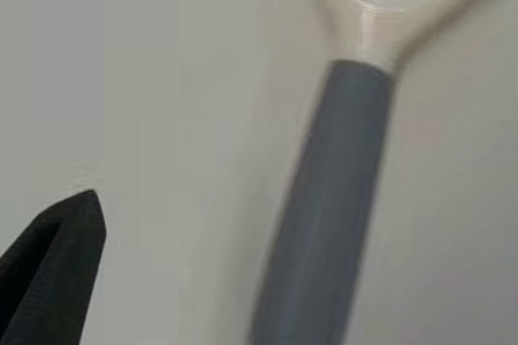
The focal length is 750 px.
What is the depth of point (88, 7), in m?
0.21
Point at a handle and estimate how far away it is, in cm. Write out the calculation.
Location: (303, 306)
Opposite edges: (283, 210), (365, 231)
Size in pixels = √((365 - 283)² + (231 - 210)²) = 85 px
Actual size ≈ 2.2 cm
Distance from the camera = focal length × actual size / size in pixels = 750 × 2.2 / 85 = 19.4 cm
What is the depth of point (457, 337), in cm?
20.9
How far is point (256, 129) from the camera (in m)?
0.21
